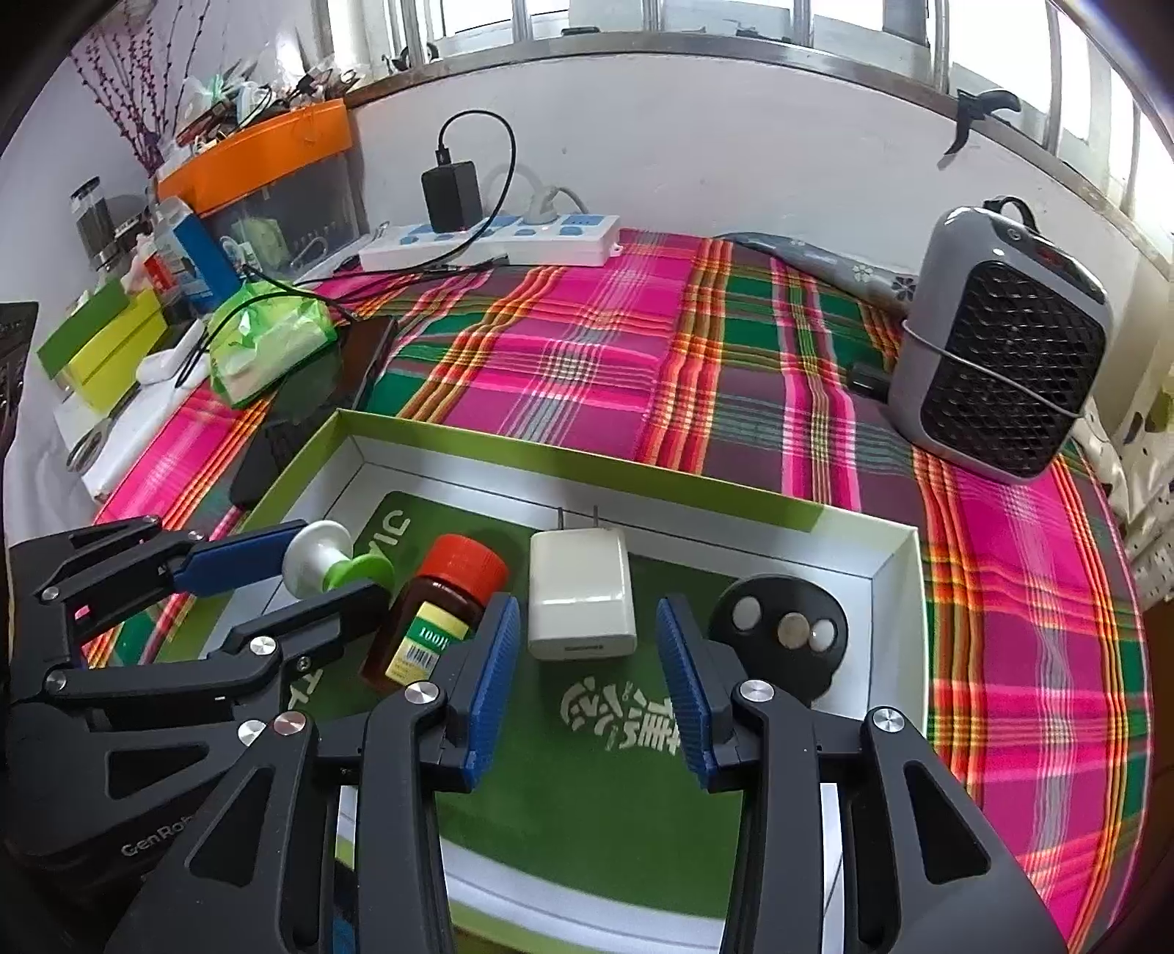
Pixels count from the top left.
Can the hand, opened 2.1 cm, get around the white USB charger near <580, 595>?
Nope

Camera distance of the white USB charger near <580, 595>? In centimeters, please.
13.5 cm

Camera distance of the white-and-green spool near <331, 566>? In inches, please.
5.3 in

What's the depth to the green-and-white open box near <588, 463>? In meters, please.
0.155 m

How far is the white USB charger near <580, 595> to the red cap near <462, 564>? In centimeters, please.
3.9 cm

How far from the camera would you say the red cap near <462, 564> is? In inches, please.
5.5 in

